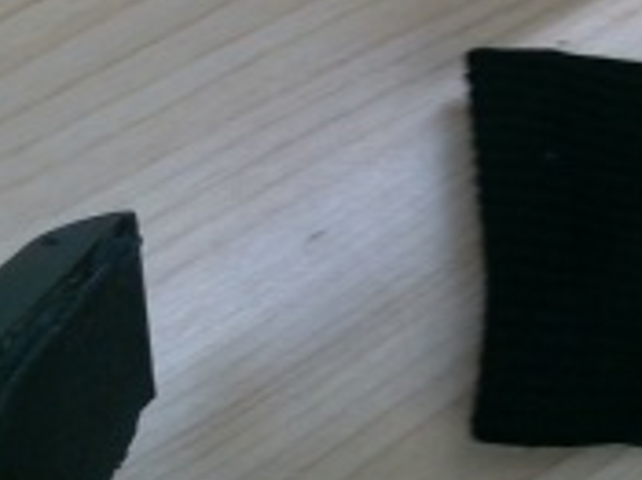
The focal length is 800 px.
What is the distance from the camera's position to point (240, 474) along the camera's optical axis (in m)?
0.146

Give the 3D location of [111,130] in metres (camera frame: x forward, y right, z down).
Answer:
(0.160, -0.041, -0.022)

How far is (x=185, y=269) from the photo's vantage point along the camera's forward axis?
0.506 ft

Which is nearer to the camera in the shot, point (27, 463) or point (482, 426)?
point (27, 463)

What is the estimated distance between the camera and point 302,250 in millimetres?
155

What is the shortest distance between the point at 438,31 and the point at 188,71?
0.173 feet

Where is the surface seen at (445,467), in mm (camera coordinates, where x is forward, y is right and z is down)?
(147, 23, 42)

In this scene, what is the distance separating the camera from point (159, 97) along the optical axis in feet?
0.531

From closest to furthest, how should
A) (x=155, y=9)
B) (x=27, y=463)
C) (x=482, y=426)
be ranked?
(x=27, y=463)
(x=482, y=426)
(x=155, y=9)

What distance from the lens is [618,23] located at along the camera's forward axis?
16.8 cm

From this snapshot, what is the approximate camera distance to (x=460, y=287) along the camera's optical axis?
0.507 ft

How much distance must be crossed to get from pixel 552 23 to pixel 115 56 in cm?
9.2

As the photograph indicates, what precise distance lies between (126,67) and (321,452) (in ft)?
0.279

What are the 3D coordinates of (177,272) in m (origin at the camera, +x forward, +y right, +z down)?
(0.154, -0.027, 0.006)

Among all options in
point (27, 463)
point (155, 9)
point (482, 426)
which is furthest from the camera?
point (155, 9)

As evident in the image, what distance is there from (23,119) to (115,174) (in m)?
0.021

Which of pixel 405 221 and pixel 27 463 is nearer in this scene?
pixel 27 463

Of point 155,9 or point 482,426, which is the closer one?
point 482,426

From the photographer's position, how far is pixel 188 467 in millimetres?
146

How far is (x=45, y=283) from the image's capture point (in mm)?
80

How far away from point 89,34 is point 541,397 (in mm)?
114

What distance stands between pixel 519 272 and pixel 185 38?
83mm

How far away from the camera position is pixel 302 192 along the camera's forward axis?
0.158 metres
